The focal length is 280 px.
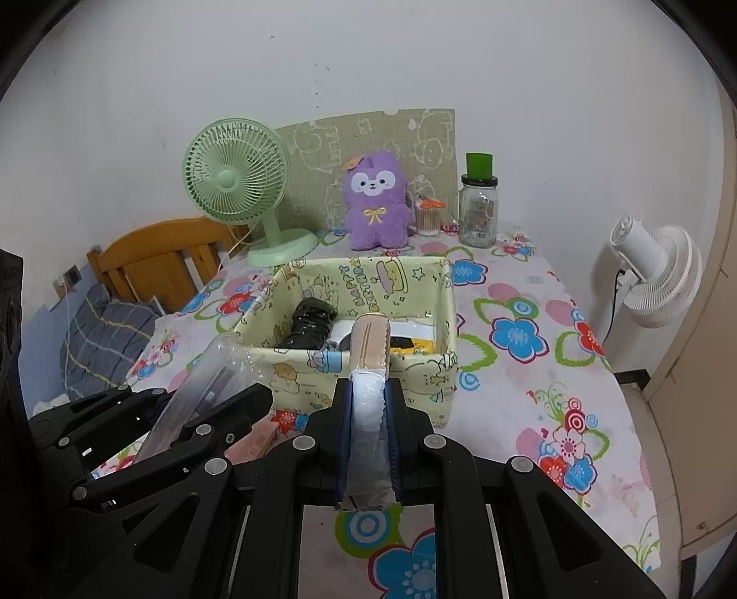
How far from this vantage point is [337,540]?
0.173 m

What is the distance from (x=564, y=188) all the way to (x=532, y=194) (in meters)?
0.099

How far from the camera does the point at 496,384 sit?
276 mm

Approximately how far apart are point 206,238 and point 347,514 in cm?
80.4

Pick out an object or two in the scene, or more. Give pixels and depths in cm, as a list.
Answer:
- wrapped tan roll (369, 346): 12.8 cm

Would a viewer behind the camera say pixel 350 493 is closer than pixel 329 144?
Yes

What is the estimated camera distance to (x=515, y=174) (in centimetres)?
54.2

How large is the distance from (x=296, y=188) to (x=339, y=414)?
0.677 metres

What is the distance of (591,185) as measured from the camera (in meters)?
0.498

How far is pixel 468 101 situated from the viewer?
0.460 metres

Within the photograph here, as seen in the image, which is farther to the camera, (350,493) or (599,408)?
(599,408)

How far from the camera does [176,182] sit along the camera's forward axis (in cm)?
64.1

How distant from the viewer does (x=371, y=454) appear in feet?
0.325

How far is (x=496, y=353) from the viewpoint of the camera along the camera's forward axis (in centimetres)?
30.9

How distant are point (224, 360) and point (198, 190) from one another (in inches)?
18.94

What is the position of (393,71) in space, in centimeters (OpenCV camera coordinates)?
(5.9, -52.7, 44.2)

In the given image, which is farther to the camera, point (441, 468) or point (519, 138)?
point (519, 138)

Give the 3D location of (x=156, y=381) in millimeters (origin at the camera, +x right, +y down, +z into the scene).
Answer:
(-319, 100, 337)
